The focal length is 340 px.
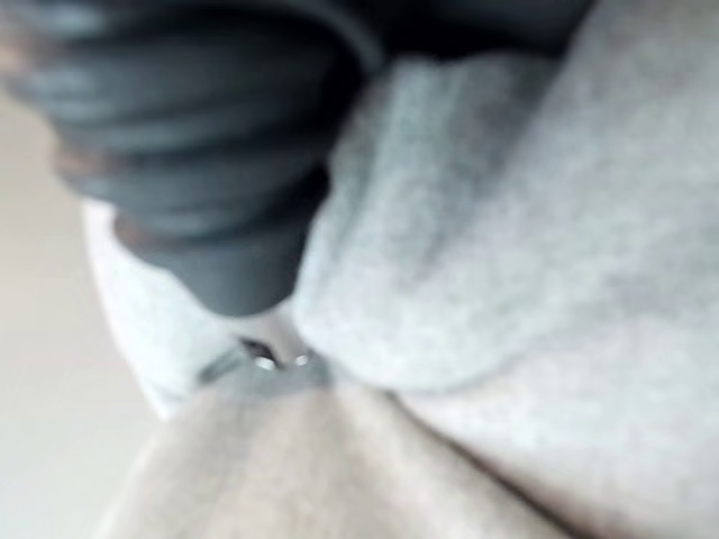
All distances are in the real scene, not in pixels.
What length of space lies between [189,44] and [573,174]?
0.069 metres

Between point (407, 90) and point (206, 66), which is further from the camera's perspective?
point (407, 90)

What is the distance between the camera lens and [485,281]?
0.255ft

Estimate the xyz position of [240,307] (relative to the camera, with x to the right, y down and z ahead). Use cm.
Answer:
(-2.4, 0.5, 7.4)

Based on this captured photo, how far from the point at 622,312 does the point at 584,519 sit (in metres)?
0.055

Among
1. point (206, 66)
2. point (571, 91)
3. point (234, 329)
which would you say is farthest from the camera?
point (234, 329)

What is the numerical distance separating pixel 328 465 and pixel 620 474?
8.0cm

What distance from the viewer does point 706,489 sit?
7.1 cm

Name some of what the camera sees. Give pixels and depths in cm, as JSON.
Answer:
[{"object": "cushion", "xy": [538, 224], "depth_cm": 7.1}]

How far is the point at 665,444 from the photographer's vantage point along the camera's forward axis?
0.238 ft

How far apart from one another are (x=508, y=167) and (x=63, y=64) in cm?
7.6

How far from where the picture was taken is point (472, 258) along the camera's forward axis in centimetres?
7.8

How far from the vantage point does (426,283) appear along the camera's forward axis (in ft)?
0.268

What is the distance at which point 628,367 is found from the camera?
0.238 ft

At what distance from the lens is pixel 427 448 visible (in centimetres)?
10.1

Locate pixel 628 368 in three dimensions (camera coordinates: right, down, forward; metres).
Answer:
(0.060, 0.019, 0.073)

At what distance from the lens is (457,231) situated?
7.8 cm

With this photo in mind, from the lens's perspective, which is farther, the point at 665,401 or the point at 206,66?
the point at 665,401
